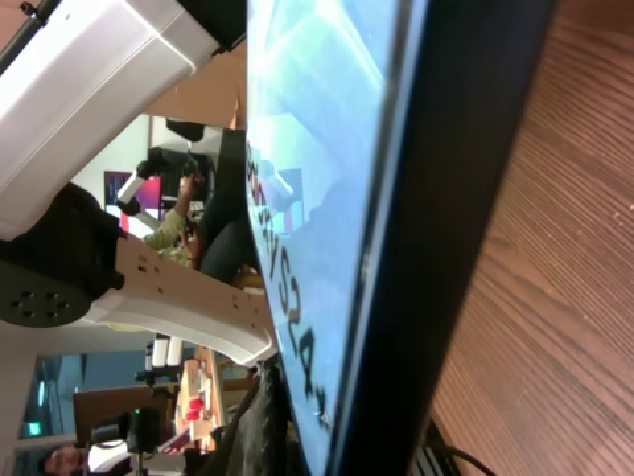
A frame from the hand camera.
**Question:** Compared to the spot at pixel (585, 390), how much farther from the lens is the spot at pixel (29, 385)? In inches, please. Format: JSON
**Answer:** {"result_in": 126.8}

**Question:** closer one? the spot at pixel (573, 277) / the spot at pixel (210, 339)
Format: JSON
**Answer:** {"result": "spot at pixel (573, 277)"}

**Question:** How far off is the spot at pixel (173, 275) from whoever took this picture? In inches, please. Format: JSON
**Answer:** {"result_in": 14.0}

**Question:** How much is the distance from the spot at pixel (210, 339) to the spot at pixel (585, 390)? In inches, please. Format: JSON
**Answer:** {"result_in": 11.8}

